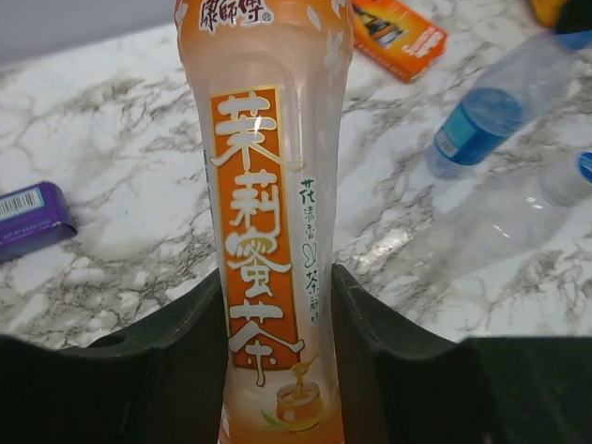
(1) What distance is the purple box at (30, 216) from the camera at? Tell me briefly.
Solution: It's roughly 34 cm from the lens.
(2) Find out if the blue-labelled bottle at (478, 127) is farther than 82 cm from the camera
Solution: no
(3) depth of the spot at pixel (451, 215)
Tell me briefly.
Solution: About 45 cm.
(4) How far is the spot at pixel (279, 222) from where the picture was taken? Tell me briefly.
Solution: Roughly 10 cm.
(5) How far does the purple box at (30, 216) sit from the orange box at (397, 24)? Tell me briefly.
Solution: ~51 cm
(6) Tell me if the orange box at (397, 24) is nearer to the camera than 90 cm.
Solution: yes
